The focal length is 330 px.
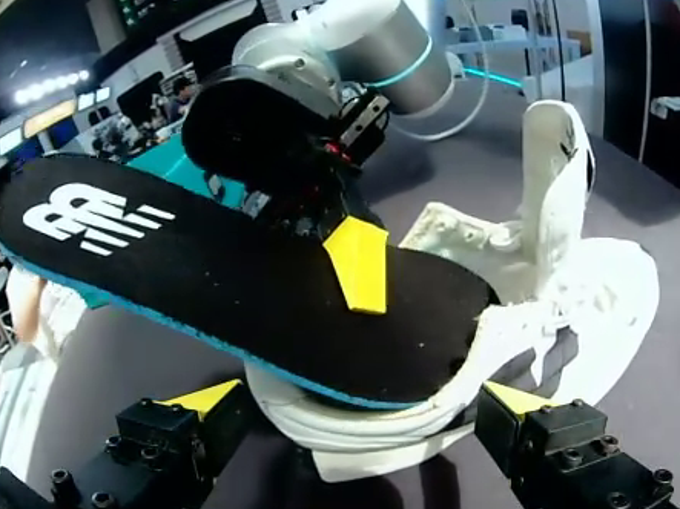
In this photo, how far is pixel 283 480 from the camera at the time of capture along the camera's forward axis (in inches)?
7.14

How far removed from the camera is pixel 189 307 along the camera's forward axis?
0.290 ft

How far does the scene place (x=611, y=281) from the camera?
0.14 m

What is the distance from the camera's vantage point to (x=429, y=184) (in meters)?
0.42

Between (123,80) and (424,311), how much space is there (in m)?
6.88

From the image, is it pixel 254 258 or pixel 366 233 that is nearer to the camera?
pixel 254 258

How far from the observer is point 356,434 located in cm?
13.0

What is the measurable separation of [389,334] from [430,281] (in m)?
0.04

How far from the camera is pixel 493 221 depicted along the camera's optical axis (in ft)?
1.06

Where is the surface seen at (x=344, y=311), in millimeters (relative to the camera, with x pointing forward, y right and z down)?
(127, 2, 23)

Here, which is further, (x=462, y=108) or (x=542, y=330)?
(x=462, y=108)

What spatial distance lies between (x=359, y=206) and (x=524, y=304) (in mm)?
90

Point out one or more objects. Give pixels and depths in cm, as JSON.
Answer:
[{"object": "insole", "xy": [215, 273], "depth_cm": 10.4}]

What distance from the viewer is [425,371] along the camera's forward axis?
4.96 inches

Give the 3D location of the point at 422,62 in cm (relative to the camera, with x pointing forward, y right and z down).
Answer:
(28.3, 8.1, -19.8)

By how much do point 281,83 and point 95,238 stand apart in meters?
0.14

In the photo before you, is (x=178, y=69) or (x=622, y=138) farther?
(x=178, y=69)

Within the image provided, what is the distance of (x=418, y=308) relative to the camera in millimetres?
145
